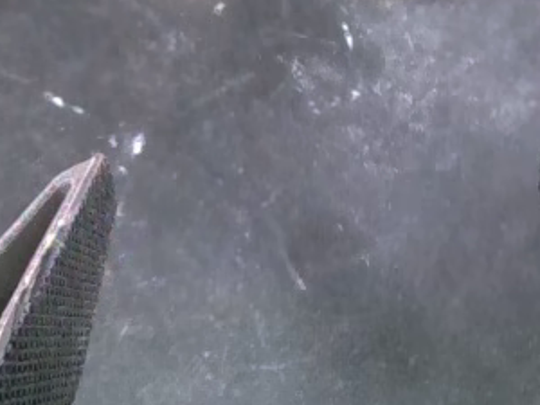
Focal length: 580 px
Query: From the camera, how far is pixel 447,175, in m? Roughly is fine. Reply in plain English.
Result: Pixel 447,175 is at a depth of 0.25 m.
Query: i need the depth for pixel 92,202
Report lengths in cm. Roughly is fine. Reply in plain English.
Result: In camera coordinates, pixel 92,202 has a depth of 11 cm.
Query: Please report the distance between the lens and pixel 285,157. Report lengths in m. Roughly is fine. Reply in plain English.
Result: The range from the camera to pixel 285,157 is 0.24 m.
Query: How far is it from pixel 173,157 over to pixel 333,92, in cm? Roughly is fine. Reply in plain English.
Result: A straight line from pixel 173,157 to pixel 333,92 would be 7 cm long.
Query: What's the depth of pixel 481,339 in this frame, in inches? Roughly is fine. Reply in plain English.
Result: The camera is separated from pixel 481,339 by 10 in.
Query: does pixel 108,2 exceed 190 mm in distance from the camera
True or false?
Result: True.
